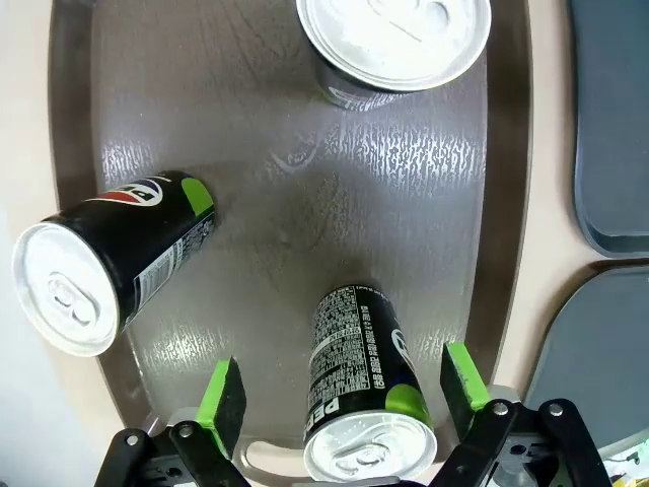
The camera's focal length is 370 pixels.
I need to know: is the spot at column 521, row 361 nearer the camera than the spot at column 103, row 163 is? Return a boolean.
false
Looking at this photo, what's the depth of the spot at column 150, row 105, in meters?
0.194 meters
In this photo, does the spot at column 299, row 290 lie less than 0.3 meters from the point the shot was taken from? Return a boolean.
true
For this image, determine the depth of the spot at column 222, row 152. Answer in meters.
0.204 meters
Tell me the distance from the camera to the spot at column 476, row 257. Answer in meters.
0.226 meters
